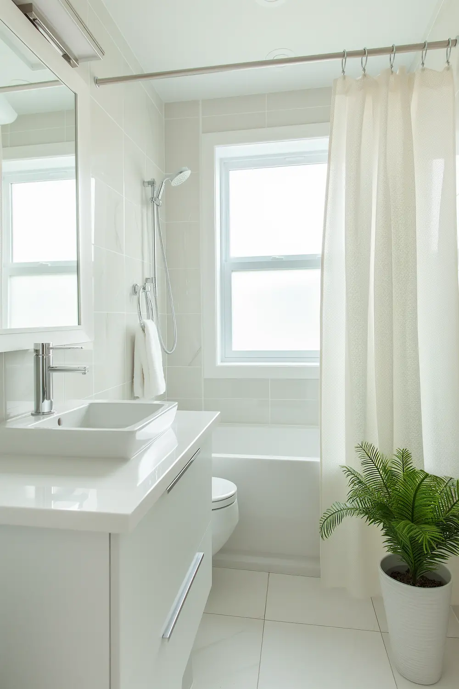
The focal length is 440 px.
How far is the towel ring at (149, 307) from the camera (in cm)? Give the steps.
Opposite edges: (139, 285), (143, 330)
Actual size ≈ 23.7 cm
Size in the image = √((143 − 139)² + (330 − 285)²) = 45 px
Distance = focal length × actual size ÷ size in the image = 440 × 23.7 ÷ 45 = 231.7 cm
